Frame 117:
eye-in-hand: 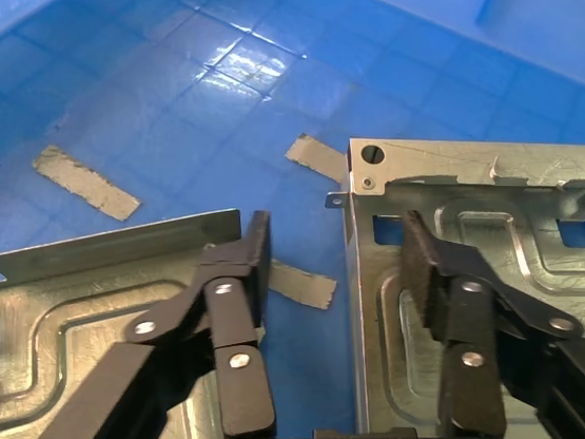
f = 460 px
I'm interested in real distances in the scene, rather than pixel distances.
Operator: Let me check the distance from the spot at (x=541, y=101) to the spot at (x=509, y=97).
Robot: About 2 centimetres
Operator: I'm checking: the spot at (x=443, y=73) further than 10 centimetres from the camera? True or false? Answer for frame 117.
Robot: True
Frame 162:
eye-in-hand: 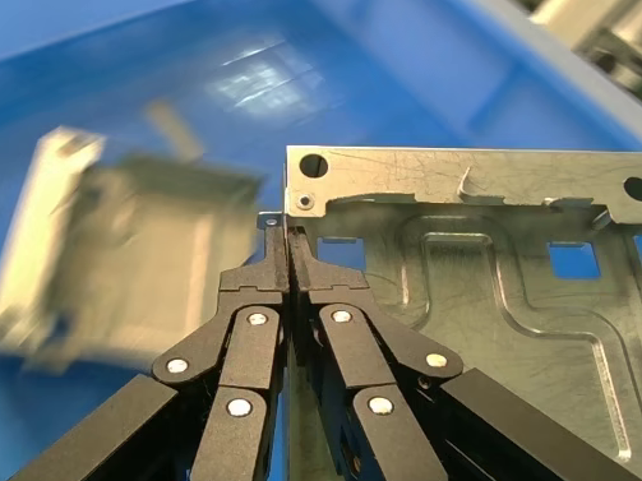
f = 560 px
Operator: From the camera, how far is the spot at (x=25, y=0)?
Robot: About 29 centimetres
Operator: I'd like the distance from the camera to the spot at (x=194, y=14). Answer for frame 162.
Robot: About 39 centimetres
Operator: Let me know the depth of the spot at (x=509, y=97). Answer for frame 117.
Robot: About 27 centimetres
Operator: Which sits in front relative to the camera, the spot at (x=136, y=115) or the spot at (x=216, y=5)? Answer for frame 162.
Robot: The spot at (x=136, y=115)
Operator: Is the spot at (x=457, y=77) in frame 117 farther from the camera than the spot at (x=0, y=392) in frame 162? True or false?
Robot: True
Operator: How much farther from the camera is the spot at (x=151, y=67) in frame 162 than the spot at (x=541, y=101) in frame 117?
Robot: 8 centimetres
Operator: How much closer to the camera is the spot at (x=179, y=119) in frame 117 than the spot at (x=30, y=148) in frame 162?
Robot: 5 centimetres
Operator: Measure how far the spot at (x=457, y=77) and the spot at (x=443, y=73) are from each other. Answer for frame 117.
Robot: About 1 centimetre
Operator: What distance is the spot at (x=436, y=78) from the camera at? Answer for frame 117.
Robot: About 27 centimetres
